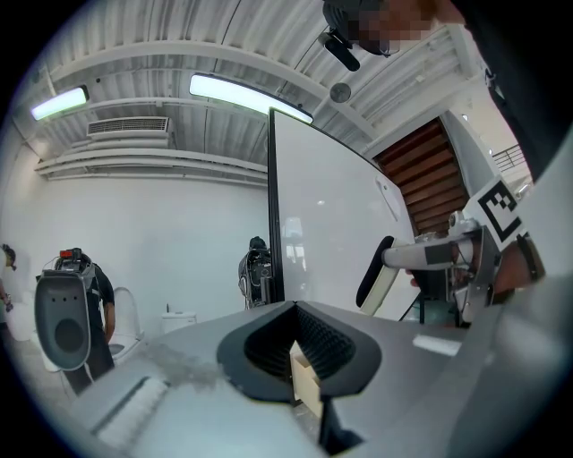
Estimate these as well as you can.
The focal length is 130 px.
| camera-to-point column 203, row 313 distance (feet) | 4.1 |
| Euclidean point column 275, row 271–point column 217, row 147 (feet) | 7.0 |
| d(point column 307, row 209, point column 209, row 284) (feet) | 5.3 |
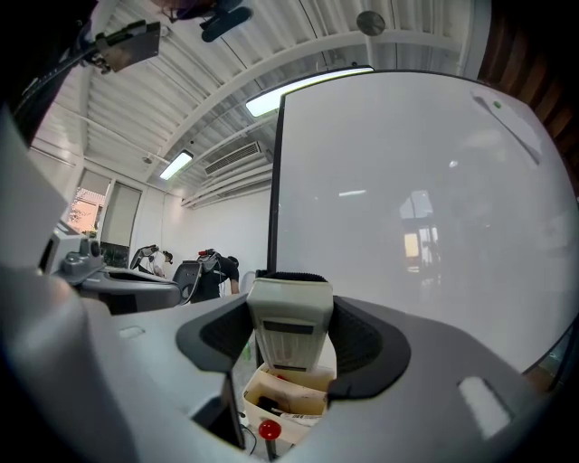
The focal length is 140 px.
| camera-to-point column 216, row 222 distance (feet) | 9.2 |
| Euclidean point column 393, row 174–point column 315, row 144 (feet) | 0.5 |
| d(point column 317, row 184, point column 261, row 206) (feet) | 7.3 |
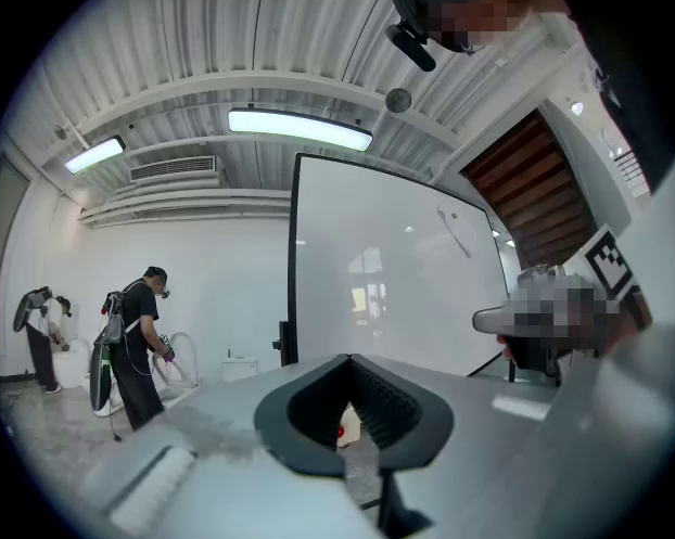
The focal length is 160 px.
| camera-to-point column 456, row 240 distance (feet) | 2.1 |
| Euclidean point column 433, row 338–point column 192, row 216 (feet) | 9.0 |
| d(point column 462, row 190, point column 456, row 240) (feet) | 6.9 |
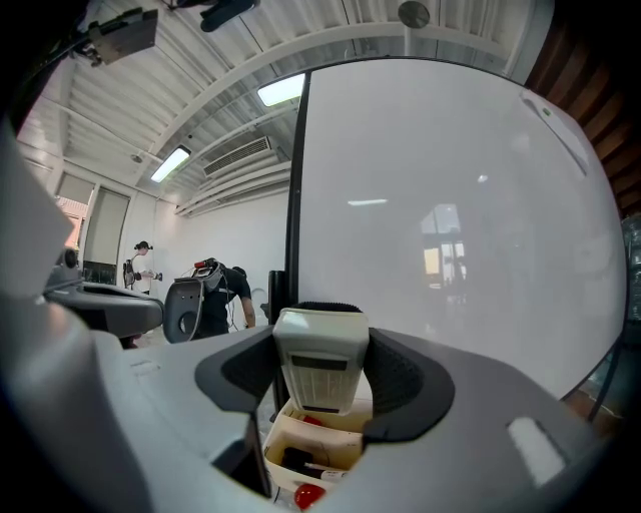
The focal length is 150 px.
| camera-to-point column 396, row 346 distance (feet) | 0.2 |
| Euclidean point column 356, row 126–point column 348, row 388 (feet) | 1.1 |
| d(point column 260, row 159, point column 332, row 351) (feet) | 7.5 |
